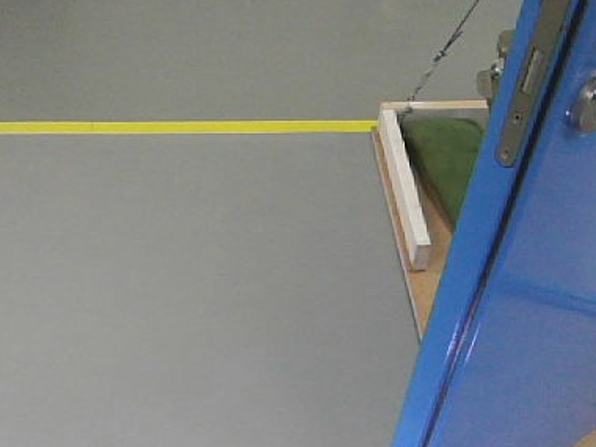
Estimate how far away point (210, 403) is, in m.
1.547
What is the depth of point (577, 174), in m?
0.670
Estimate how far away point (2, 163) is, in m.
2.060
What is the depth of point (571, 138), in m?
0.616
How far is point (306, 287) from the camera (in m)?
1.739
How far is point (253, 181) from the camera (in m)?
1.973
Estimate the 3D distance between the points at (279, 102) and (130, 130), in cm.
45.7
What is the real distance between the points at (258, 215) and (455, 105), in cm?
62.6
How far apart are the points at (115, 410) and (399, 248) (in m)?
0.759
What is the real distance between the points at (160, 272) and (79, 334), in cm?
24.4
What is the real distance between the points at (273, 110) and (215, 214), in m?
0.513
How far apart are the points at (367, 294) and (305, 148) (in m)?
0.535
